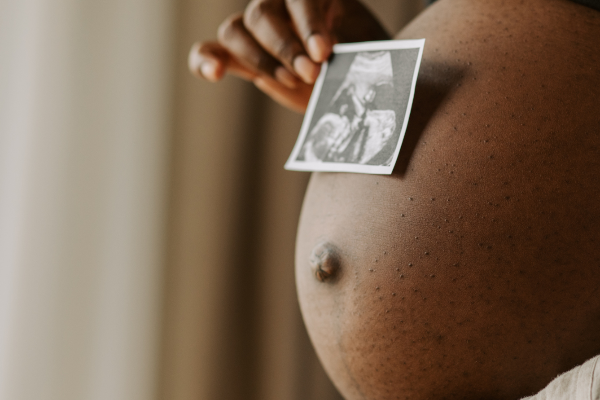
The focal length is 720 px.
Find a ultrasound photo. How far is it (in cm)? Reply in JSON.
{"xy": [360, 108], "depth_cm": 53.0}
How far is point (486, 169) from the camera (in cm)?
46.1
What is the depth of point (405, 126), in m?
0.486
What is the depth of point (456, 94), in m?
0.491
